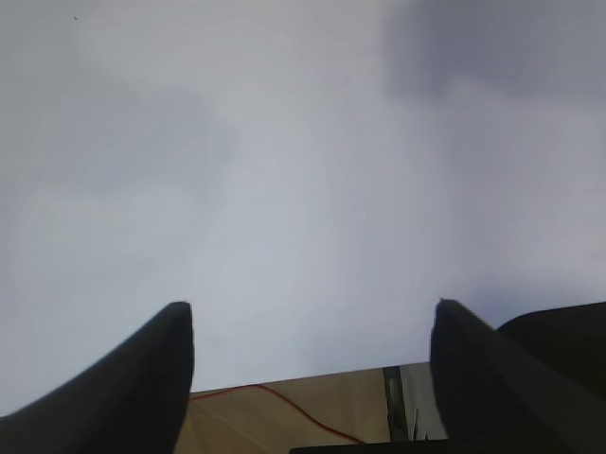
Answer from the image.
The image puts the point at (x=235, y=341) at a depth of 33 cm.
The distance from the camera to the point at (x=418, y=90) is 29 cm.
The point at (x=586, y=296) appears at a camera distance of 30 cm.
The estimated depth of the point at (x=533, y=75) from the camera is 28 cm.
The segment joining the point at (x=490, y=77) and the point at (x=235, y=341) has a length of 24 cm.
The 3D distance between the point at (x=586, y=296) and the point at (x=565, y=203) comes to 6 cm.
